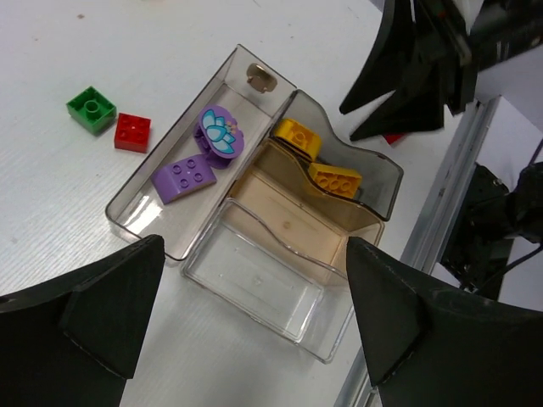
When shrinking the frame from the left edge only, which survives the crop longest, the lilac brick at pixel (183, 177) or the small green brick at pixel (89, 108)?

the lilac brick

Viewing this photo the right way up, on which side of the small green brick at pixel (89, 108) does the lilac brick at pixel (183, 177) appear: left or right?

right

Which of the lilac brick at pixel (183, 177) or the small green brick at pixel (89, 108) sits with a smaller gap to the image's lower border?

the lilac brick

